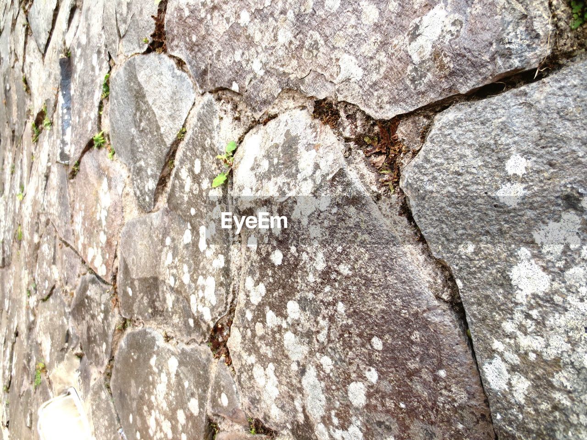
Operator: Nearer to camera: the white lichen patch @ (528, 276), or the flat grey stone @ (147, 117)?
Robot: white lichen patch
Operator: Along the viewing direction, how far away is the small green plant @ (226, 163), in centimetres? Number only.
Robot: 95.9
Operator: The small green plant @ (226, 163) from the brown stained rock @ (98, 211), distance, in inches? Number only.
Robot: 22.9
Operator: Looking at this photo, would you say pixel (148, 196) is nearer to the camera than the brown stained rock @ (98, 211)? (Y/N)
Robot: Y
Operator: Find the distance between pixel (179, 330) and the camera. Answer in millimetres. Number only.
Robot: 1094
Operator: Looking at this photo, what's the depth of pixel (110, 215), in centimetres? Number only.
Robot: 132.0
